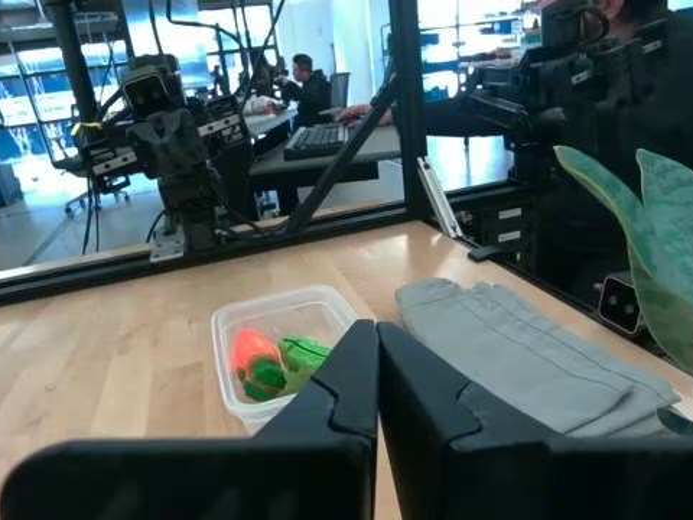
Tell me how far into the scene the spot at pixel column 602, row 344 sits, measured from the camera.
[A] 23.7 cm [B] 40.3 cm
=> B
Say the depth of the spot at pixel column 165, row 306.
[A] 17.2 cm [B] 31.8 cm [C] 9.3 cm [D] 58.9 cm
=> D
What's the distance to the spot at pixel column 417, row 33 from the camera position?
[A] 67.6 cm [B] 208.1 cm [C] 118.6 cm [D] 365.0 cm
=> A
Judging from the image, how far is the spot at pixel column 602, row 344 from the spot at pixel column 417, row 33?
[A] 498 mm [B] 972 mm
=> A
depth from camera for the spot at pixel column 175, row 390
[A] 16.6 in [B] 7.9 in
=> A
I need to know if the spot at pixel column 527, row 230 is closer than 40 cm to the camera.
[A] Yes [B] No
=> B
